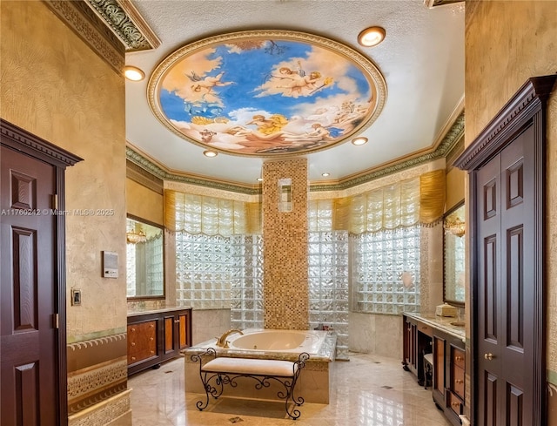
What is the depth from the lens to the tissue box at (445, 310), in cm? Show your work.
Edge pixels: (435, 309), (457, 310)
Actual span across the view ≈ 24.4 cm
Span in the image = √((457 - 435)² + (310 - 309)²) = 22 px
Focal length ≈ 370 px
Depth = focal length × actual span / span in the image = 370 × 24.4 / 22 = 410.4 cm
